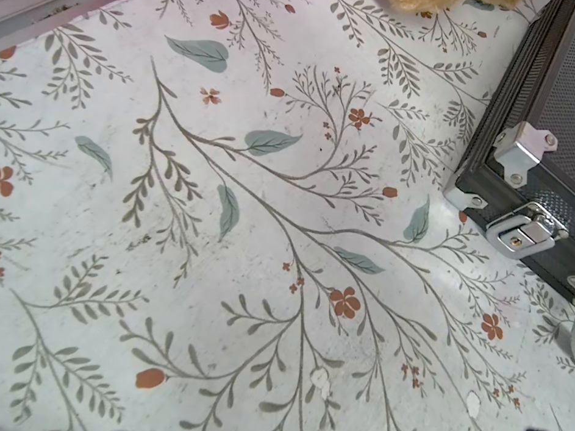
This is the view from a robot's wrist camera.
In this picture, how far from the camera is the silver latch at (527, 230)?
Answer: I'd estimate 216 millimeters.
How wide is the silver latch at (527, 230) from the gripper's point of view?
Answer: 35 millimeters or so.
